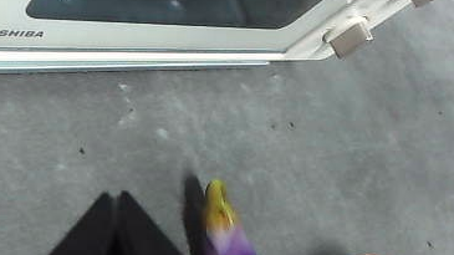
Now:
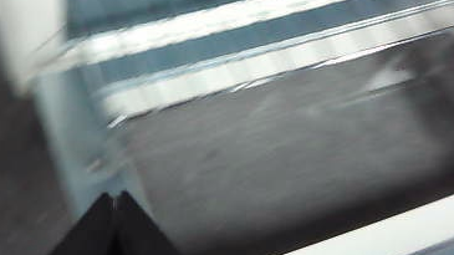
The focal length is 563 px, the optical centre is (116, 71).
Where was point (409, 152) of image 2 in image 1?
[227, 182]
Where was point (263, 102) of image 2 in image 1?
[127, 119]
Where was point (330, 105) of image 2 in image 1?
[176, 133]
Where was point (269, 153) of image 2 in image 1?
[127, 161]
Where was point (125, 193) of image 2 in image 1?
on the gripper
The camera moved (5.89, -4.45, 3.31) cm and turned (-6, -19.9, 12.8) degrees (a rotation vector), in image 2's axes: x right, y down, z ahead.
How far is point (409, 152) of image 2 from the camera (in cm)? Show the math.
Match in image 1: (227, 182)
Lens distortion: small
With the camera's turn undone = (227, 182) rotated by (6, 19.9, -12.8) degrees = (470, 79)
Shift in y = 79 - 152 = -73 px
Pixels from centre = 79 - 71 = 8 px
Depth = (focal length * move down - pixels from centre * move ahead) / shift = (563 * (-4.45) - 8 * 3.31) / (-73) = (-2505.35 - 26.48) / (-73) = -2531.83 / (-73) = 34.7 cm
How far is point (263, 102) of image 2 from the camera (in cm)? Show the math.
Match in image 1: (127, 119)
Lens distortion: small
With the camera's turn undone = (127, 119) rotated by (6, 19.9, -12.8) degrees = (335, 34)
Shift in x = 335 - 263 = 72 px
Pixels from centre = 335 - 116 = 219 px
Depth = (focal length * move right - pixels from centre * move ahead) / shift = (563 * 5.89 - 219 * 3.31) / 72 = (3316.07 - 724.89) / 72 = 2591.18 / 72 = 36.0 cm
